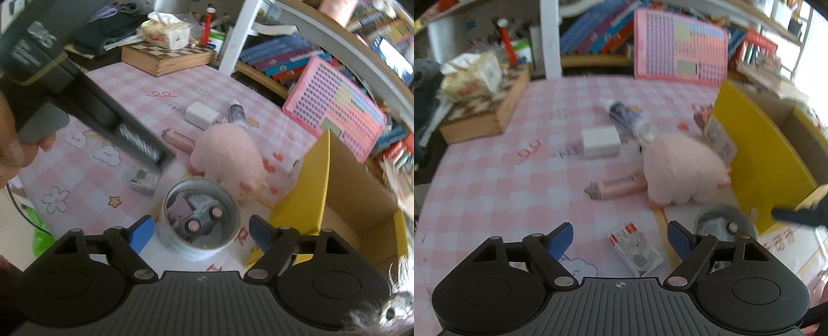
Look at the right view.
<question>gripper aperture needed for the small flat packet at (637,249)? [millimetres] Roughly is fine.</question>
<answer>32 mm, roughly.</answer>
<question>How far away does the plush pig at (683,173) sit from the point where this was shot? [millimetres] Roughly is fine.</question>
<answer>Roughly 194 mm from the viewpoint.</answer>
